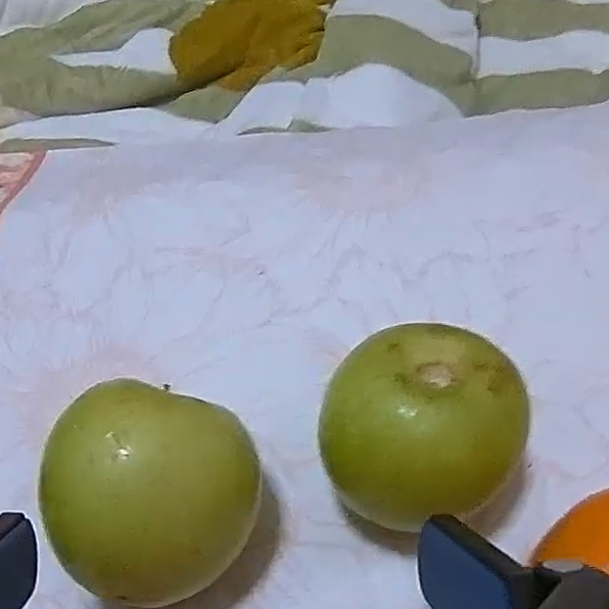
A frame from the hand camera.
Q1. Ignore everything else; how wide is the green apple located at [151, 475]?
Options: 5cm | 21cm | 10cm | 3cm
A1. 5cm

Q2. In this picture, how far from the camera is the green apple located at [151, 475]?
Options: 10cm | 16cm
A2. 16cm

